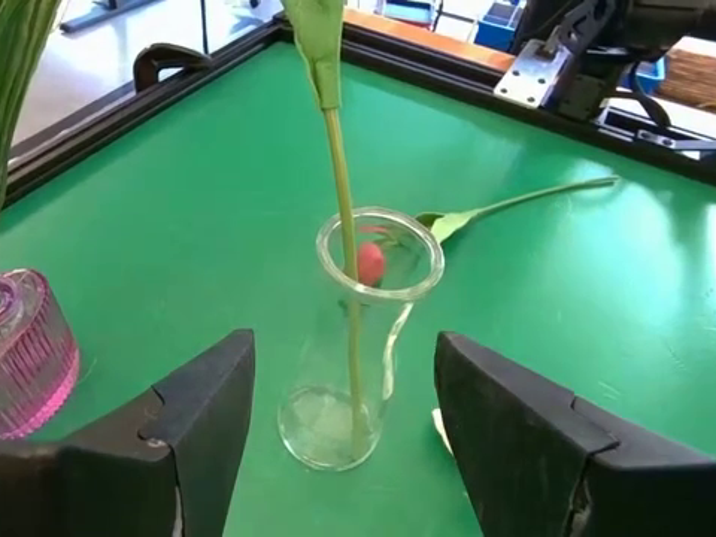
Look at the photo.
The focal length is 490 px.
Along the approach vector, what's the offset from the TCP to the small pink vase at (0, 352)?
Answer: 10.3 cm
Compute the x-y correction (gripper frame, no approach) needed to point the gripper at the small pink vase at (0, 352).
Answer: left: 14.8 cm; down: 5.7 cm
